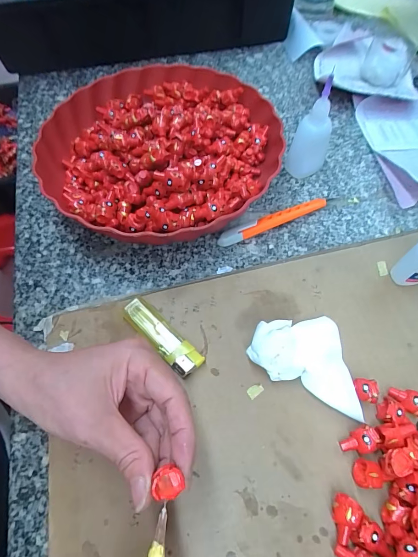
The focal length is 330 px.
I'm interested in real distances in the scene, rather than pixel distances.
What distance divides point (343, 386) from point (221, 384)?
92 millimetres

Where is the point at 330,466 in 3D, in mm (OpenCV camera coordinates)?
(85, 131, 230)

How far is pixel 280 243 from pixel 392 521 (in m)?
0.227

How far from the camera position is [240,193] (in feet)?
1.007

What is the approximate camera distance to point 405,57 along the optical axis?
42.2 cm

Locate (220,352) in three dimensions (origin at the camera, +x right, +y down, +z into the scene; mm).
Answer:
(10, 60, 271)

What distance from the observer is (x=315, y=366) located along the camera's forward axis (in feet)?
0.826

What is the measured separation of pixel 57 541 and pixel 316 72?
577 mm

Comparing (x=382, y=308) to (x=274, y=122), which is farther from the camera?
(x=274, y=122)

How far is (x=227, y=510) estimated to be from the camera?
220mm

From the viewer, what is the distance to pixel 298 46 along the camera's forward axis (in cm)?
48.7

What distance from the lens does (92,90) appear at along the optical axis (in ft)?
1.270

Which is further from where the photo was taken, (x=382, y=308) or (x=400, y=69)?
(x=400, y=69)

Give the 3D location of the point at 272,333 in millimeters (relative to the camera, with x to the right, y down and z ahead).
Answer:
(48, 42, 250)

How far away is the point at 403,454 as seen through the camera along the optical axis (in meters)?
0.214

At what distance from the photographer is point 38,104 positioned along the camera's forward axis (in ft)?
1.461

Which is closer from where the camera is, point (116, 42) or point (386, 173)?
point (386, 173)

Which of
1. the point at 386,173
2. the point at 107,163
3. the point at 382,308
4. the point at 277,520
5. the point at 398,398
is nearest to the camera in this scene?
the point at 277,520

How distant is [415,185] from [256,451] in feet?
1.026

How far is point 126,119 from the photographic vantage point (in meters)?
0.330

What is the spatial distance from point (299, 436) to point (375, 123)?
379mm

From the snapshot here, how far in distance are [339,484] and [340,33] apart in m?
0.581

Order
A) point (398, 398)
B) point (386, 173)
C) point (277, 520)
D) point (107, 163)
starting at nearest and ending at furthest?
point (277, 520)
point (398, 398)
point (107, 163)
point (386, 173)
